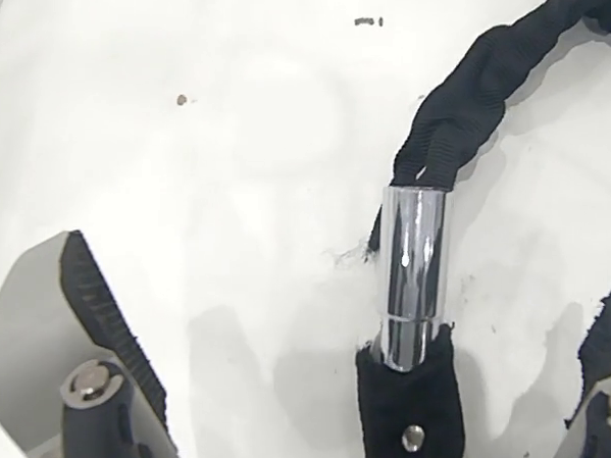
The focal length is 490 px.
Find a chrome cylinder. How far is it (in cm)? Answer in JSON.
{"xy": [415, 214], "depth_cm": 12.5}
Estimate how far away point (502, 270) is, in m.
0.157
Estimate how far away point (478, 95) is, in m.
0.155
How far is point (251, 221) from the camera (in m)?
0.179
